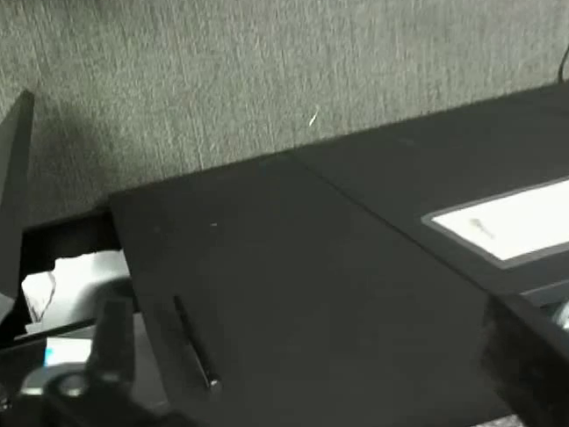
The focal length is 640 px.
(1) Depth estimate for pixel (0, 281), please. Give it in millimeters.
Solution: 351
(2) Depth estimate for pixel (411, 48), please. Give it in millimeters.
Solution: 1279
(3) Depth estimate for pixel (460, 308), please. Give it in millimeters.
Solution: 618
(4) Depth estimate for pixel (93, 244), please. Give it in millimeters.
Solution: 1100
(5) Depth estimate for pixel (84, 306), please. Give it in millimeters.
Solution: 1010
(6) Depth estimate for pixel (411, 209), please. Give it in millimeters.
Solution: 869
